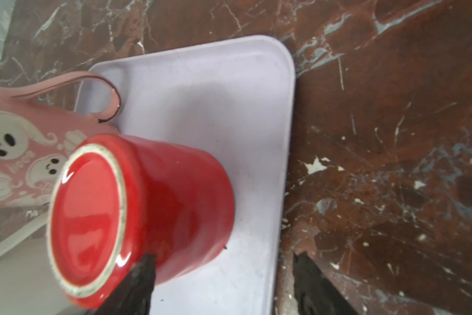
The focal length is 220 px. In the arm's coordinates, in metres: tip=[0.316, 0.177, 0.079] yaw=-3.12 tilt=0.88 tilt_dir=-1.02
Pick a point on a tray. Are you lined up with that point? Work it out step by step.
Tray: at (208, 97)
Going straight down, the gripper lands at: (269, 239)
Error right in the picture ≈ -0.048 m
Error up in the picture ≈ 0.105 m
Picture right, in the arm's axes = (cos(yaw), sin(yaw)) = (cos(-3.12), sin(-3.12)) = (-1.000, -0.022)
Picture up, in the arm's axes = (-sin(yaw), cos(yaw)) = (0.022, -1.000)
Move = error right × picture right + error up × picture up = -0.048 × (-1.000, -0.022) + 0.105 × (0.022, -1.000) = (0.050, -0.104) m
Goal = tip + move = (0.316, 0.177) + (0.050, -0.104) = (0.366, 0.073) m
Distance to move = √(0.050² + (-0.104)²) = 0.115 m
Lined up (within 0.02 m)? 0.115 ≥ 0.02, so no
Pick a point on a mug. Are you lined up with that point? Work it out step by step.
Mug: at (3, 143)
Going straight down, the gripper lands at: (269, 239)
Error right in the picture ≈ -0.154 m
Error up in the picture ≈ 0.061 m
Picture right, in the arm's axes = (cos(yaw), sin(yaw)) = (cos(-3.12), sin(-3.12)) = (-1.000, -0.022)
Picture up, in the arm's axes = (-sin(yaw), cos(yaw)) = (0.022, -1.000)
Move = error right × picture right + error up × picture up = -0.154 × (-1.000, -0.022) + 0.061 × (0.022, -1.000) = (0.155, -0.058) m
Goal = tip + move = (0.316, 0.177) + (0.155, -0.058) = (0.471, 0.119) m
Distance to move = √(0.155² + (-0.058)²) = 0.165 m
Lined up (within 0.02 m)? 0.165 ≥ 0.02, so no
